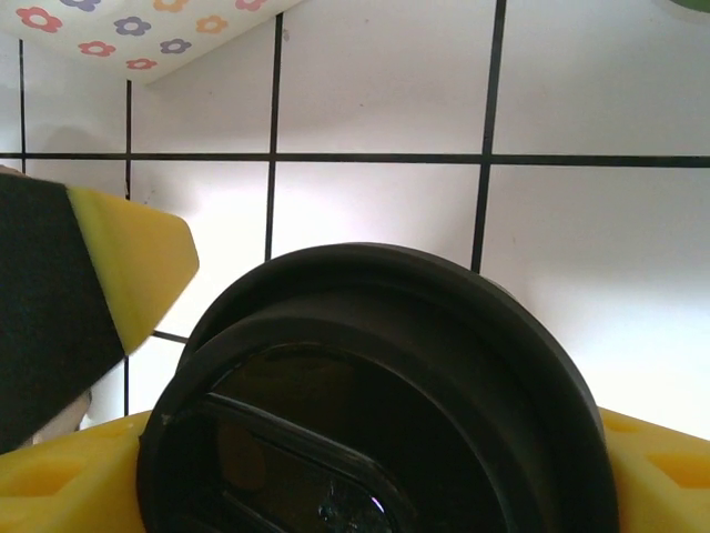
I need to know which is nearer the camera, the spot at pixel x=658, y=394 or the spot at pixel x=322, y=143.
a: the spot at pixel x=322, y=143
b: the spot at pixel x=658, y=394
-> b
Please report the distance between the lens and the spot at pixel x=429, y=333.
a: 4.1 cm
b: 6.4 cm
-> b
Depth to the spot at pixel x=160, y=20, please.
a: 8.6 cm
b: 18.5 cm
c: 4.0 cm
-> b
